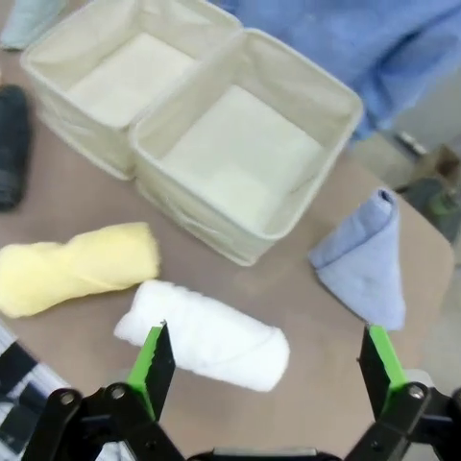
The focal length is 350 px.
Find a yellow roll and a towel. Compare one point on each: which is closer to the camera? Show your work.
Yellow roll: at (38, 276), depth ≈ 36.3 cm
Towel: at (222, 345), depth ≈ 40.0 cm
Depths: 36.3 < 40.0
Answer: yellow roll
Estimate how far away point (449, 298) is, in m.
1.773
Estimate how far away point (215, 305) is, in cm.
42.3
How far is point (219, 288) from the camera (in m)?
0.496
